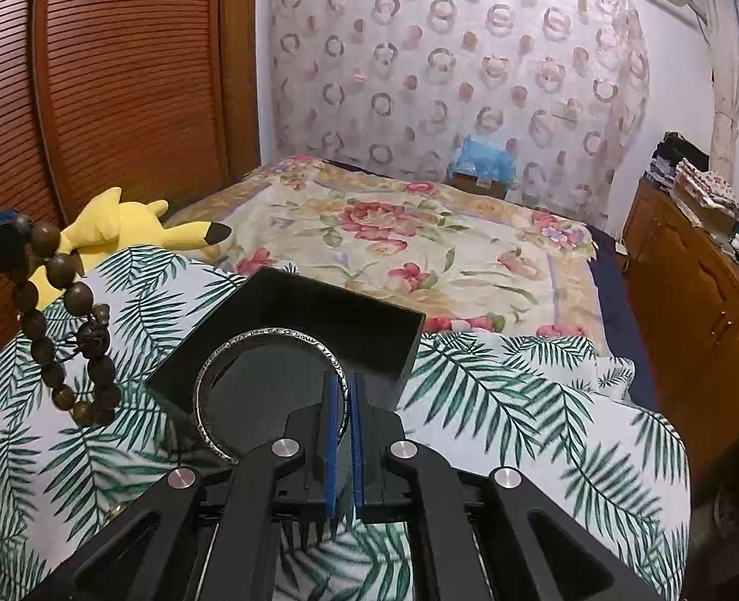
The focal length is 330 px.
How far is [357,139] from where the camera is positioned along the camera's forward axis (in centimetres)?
191.5

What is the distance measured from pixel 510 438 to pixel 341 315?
0.490 feet

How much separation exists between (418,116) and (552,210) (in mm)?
960

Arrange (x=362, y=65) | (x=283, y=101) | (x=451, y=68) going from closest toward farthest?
(x=451, y=68) < (x=362, y=65) < (x=283, y=101)

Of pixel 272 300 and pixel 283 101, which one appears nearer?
pixel 272 300

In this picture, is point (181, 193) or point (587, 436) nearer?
point (587, 436)

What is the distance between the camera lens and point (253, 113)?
1.914m

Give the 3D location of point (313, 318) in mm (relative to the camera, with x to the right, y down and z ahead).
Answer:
(-41, 13, 244)

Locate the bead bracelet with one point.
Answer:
(68,334)

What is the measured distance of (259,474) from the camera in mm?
66

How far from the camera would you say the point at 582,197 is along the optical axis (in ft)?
5.208

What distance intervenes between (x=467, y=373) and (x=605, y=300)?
84.9 centimetres

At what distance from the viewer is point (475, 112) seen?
1.603m

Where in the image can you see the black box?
(292, 347)

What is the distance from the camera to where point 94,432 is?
0.172m

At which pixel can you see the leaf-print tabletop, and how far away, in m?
(481, 396), 0.230 m

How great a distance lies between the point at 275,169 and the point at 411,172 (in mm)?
971

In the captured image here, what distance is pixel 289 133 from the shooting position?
2.031m

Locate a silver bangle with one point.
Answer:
(259, 385)

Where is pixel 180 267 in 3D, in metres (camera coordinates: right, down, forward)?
(-0.210, -0.037, 0.328)

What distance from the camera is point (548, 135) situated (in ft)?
4.937
